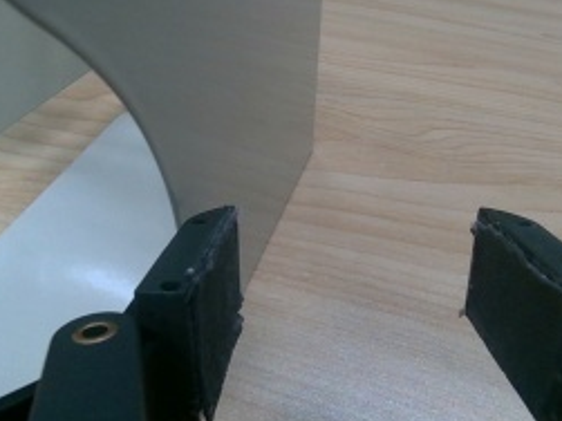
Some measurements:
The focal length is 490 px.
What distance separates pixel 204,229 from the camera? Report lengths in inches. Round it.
about 4 inches

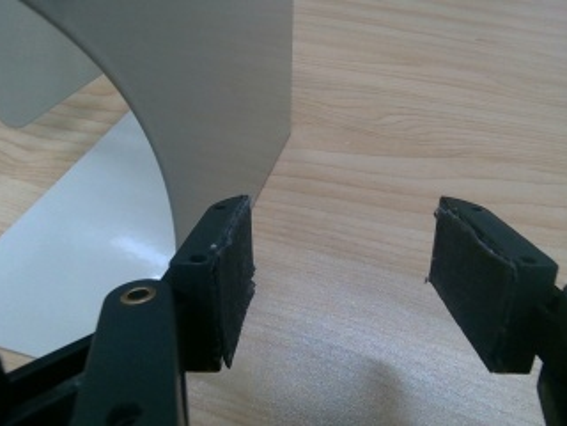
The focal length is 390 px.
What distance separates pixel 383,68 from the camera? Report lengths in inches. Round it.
about 10 inches

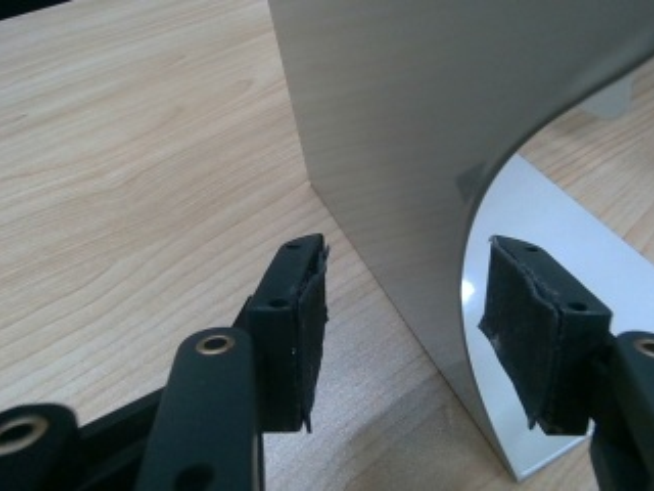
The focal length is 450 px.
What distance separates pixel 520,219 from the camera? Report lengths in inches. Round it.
about 7 inches

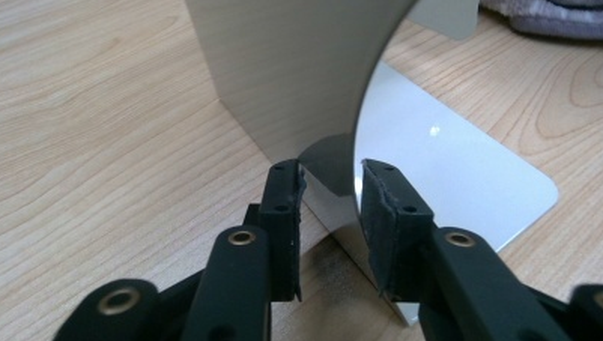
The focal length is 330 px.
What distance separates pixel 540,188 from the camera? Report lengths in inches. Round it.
about 5 inches

